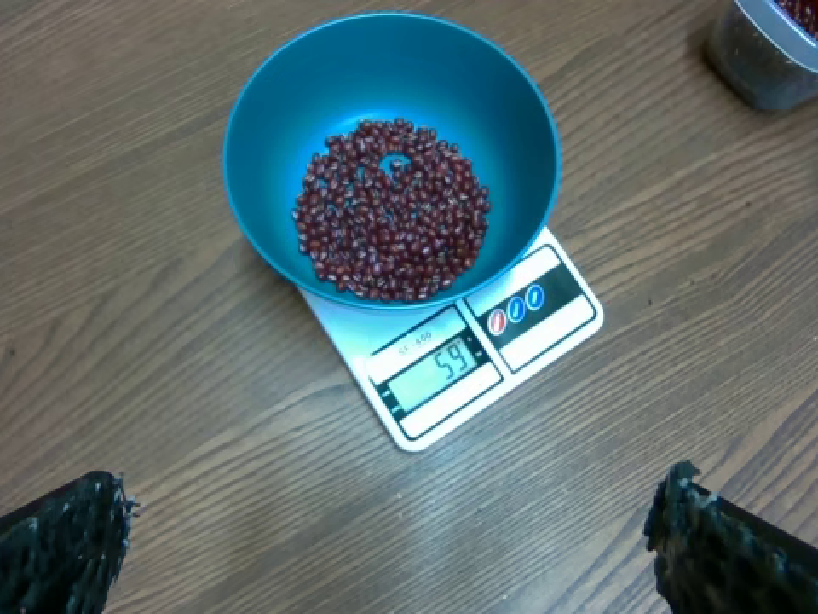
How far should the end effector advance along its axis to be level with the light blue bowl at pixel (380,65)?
283 mm
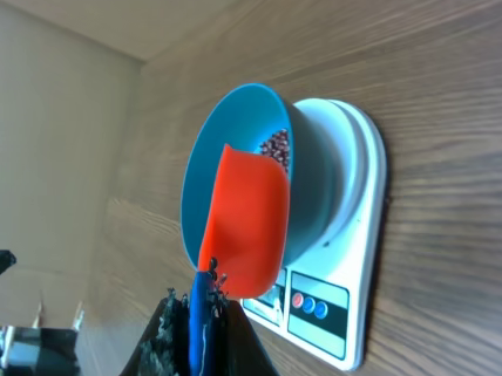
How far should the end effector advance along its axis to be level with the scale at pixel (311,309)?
175 mm
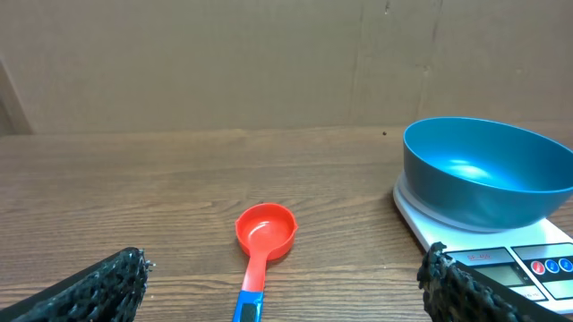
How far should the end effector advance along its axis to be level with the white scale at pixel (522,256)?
145 mm
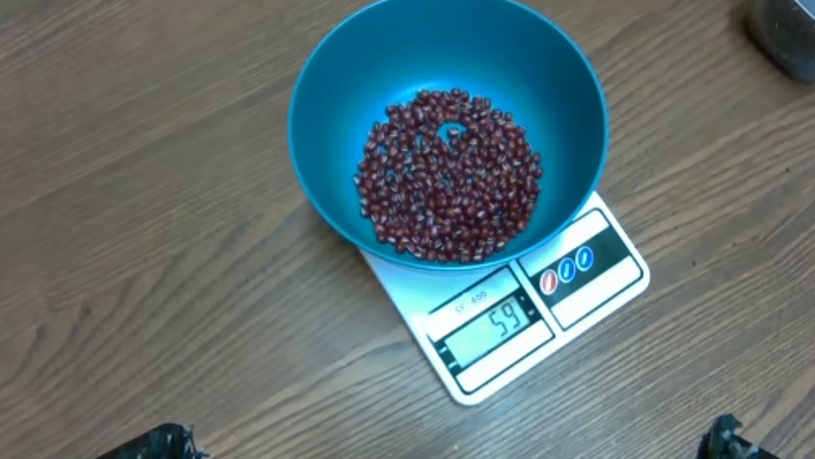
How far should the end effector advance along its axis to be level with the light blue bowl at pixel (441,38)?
283 mm
